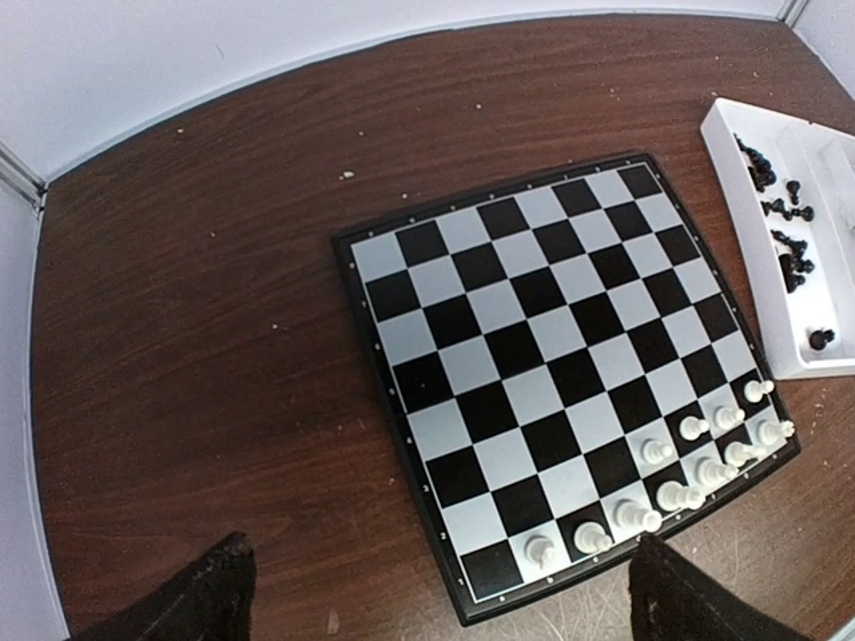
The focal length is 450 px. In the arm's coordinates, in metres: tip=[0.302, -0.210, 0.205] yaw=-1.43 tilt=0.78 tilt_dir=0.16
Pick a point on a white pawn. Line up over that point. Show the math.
White pawn: at (592, 540)
Spot straight below the gripper: (450, 522)
Gap right in the image ≈ 0.085 m
Gap up in the image ≈ -0.014 m
Image right, in the arm's axes = (cos(yaw), sin(yaw)) = (cos(-1.43), sin(-1.43)) = (0.140, -0.990)
Image up, in the arm's axes = (-sin(yaw), cos(yaw)) = (0.990, 0.140)
Move = gap right * image right + gap up * image up = 0.085 * (0.140, -0.990) + (-0.014) * (0.990, 0.140) = (-0.002, -0.086) m
Goal = tip + move = (0.302, -0.210) + (-0.002, -0.086) = (0.300, -0.296) m
Distance to move = sqrt((-0.002)^2 + (-0.086)^2) = 0.086 m
Lined up before the move (within 0.02 m)? 0.086 >= 0.02, so no
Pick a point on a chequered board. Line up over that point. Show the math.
Chequered board: at (548, 319)
Spot straight below the gripper: (450, 522)
Gap right in the image ≈ 0.066 m
Gap up in the image ≈ 0.130 m
Image right, in the arm's axes = (cos(yaw), sin(yaw)) = (cos(-1.43), sin(-1.43)) = (0.140, -0.990)
Image up, in the arm's axes = (-sin(yaw), cos(yaw)) = (0.990, 0.140)
Move = gap right * image right + gap up * image up = 0.066 * (0.140, -0.990) + 0.130 * (0.990, 0.140) = (0.138, -0.047) m
Goal = tip + move = (0.302, -0.210) + (0.138, -0.047) = (0.440, -0.257) m
Distance to move = sqrt(0.138^2 + (-0.047)^2) = 0.146 m
Lined up before the move (within 0.02 m)? 0.146 >= 0.02, so no
